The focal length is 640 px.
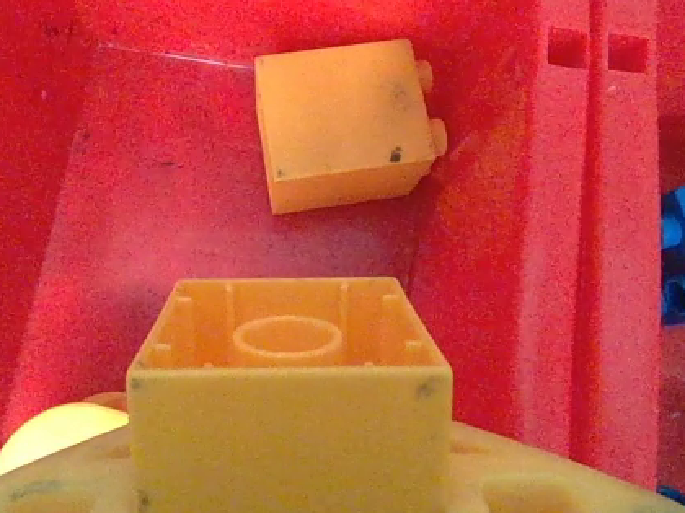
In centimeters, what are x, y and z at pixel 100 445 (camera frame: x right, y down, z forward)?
(-3.1, 2.4, 8.1)

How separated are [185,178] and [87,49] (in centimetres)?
4.5

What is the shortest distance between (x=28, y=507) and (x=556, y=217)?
3.26 inches

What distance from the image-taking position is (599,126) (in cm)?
10.5

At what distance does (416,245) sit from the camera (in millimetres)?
172

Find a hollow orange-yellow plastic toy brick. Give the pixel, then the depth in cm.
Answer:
(291, 420), 6.0 cm

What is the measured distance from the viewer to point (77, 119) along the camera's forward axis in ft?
0.552

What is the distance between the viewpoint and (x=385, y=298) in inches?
3.40

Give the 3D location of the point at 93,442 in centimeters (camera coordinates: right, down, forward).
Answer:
(-3.3, 2.4, 8.2)

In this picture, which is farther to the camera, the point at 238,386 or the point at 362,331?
the point at 362,331

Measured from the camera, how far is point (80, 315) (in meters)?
0.162

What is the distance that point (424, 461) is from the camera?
6.3 centimetres

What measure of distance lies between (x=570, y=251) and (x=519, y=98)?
0.094ft

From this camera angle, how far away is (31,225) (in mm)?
151

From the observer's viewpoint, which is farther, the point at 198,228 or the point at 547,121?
the point at 198,228

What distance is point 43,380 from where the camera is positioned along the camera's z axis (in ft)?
0.516

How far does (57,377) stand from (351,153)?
0.093 metres

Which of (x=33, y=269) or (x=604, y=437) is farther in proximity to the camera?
(x=33, y=269)
